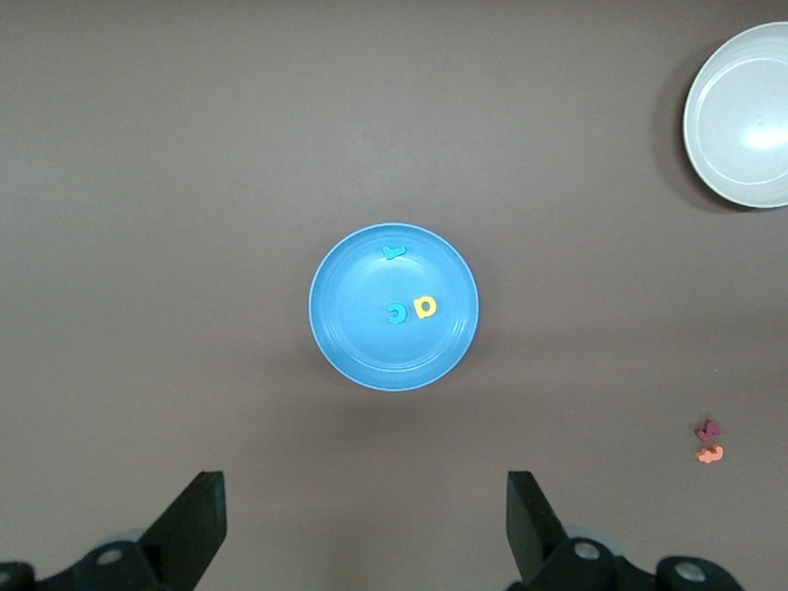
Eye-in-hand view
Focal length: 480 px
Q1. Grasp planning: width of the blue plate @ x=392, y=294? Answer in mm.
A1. About 195 millimetres.

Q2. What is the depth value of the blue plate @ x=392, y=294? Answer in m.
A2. Maybe 0.570 metres.

